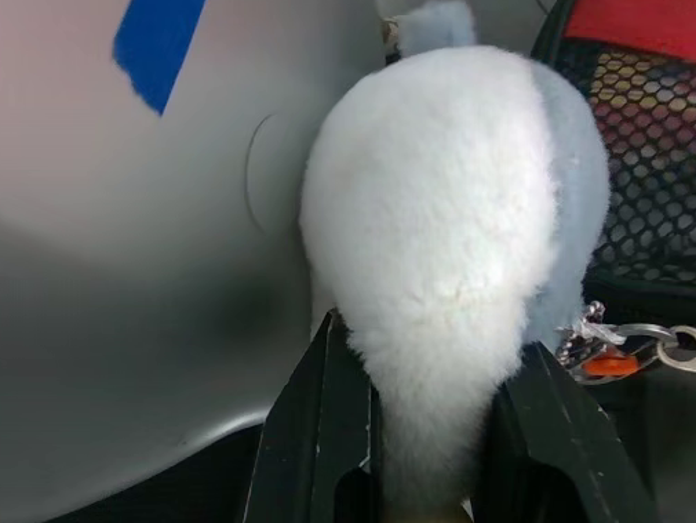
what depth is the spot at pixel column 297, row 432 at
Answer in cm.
6.3

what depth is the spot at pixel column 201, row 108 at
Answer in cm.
7.6

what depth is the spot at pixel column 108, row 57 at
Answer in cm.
6.5

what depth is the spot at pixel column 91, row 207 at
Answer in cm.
6.5

